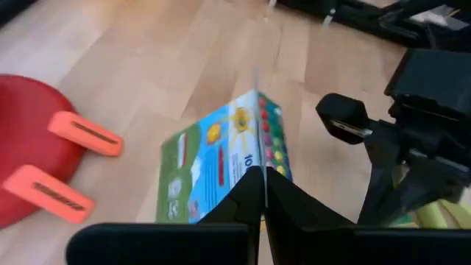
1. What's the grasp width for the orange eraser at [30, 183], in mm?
22 millimeters.
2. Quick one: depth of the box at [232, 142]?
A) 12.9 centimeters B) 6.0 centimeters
A
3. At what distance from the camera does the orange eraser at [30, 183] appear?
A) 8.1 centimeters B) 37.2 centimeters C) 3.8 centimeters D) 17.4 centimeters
D
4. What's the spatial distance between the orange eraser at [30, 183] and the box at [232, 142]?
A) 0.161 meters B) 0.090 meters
A
